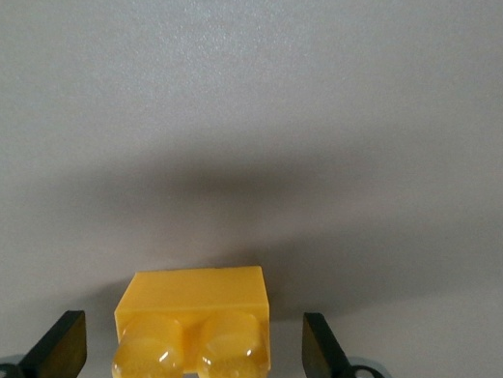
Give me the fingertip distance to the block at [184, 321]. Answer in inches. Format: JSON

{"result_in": 0.7}

